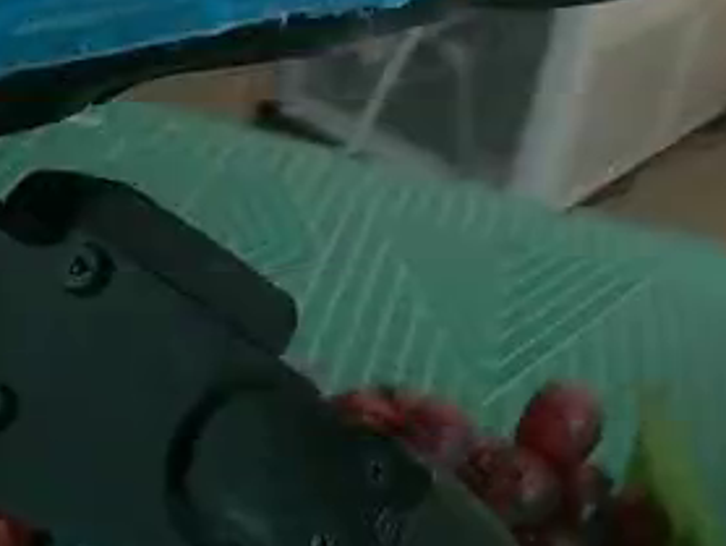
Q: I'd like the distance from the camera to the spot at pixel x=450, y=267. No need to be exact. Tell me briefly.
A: The camera sees the spot at pixel x=450, y=267 at a depth of 39 cm.
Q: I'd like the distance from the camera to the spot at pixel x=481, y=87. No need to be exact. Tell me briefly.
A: The camera sees the spot at pixel x=481, y=87 at a depth of 199 cm.
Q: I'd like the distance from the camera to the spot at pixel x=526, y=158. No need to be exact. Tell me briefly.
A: The camera sees the spot at pixel x=526, y=158 at a depth of 201 cm.
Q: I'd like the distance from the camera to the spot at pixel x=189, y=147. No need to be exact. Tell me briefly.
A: The camera sees the spot at pixel x=189, y=147 at a depth of 44 cm.
